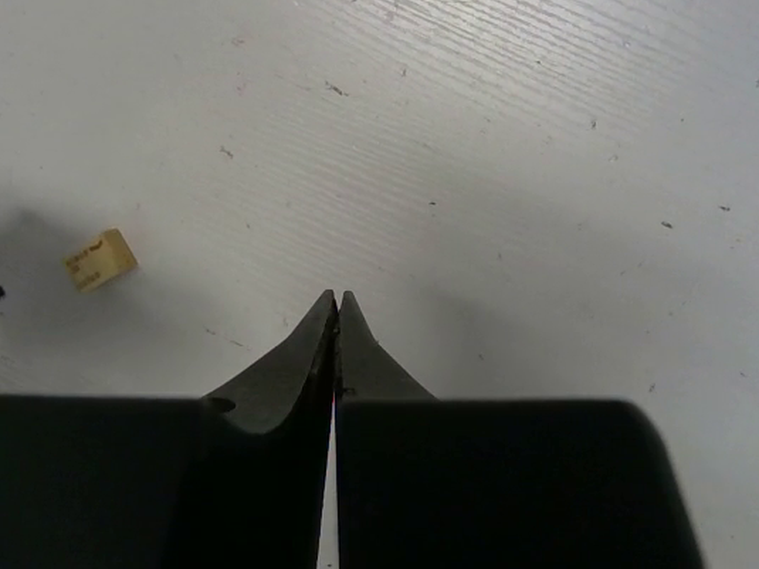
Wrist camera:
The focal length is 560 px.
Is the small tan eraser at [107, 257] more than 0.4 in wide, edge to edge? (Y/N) Y
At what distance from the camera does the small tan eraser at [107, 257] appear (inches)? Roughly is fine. about 11 in
